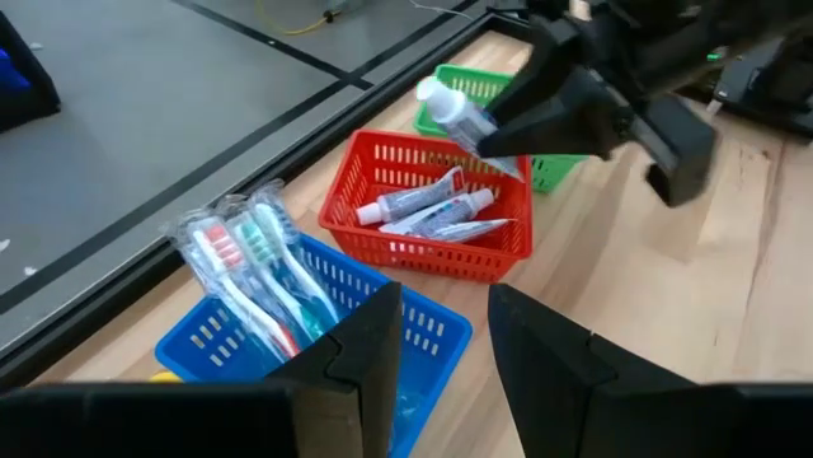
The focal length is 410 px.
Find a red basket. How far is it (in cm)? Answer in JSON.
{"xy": [426, 248], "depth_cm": 29.8}
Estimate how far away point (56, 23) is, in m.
2.303
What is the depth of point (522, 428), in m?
0.084
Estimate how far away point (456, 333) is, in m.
0.255
